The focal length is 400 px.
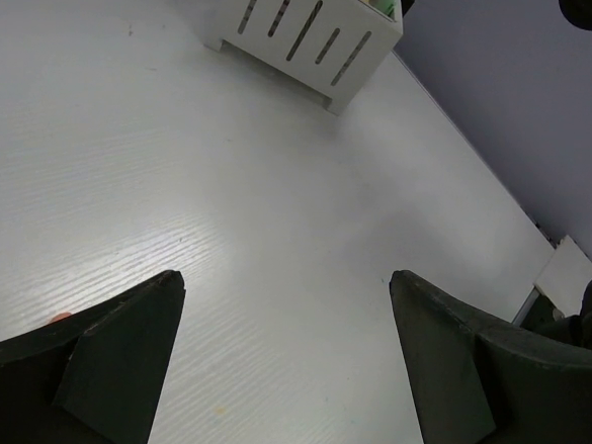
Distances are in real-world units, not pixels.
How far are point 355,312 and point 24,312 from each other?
259 millimetres

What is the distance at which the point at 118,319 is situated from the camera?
0.330 ft

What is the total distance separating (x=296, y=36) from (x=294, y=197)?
181mm

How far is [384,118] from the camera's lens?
1.874ft

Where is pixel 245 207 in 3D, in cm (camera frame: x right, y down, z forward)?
(-4.7, -1.3, 37.0)

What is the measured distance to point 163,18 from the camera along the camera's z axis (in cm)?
44.9

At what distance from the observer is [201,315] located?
299 millimetres

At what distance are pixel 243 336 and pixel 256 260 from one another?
0.07 metres

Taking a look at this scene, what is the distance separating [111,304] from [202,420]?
191 millimetres

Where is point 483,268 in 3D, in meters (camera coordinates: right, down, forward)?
(0.241, 0.060, 0.503)

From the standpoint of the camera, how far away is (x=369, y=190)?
0.47 meters

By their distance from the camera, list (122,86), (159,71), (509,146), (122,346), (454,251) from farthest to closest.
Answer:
1. (509,146)
2. (454,251)
3. (159,71)
4. (122,86)
5. (122,346)

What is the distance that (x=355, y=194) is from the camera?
17.95 inches

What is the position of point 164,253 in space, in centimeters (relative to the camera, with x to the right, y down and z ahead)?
(-10.3, 2.5, 31.0)

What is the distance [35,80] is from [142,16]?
0.504 feet

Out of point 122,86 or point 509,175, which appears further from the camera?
point 509,175

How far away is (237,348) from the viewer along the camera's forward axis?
11.75 inches

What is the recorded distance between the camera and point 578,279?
1.989 ft

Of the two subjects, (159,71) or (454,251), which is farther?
(454,251)

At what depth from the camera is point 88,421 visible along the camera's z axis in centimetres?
8.6

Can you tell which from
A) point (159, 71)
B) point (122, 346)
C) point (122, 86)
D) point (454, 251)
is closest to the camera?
point (122, 346)

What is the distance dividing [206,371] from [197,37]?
1.215ft

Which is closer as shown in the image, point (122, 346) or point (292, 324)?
point (122, 346)
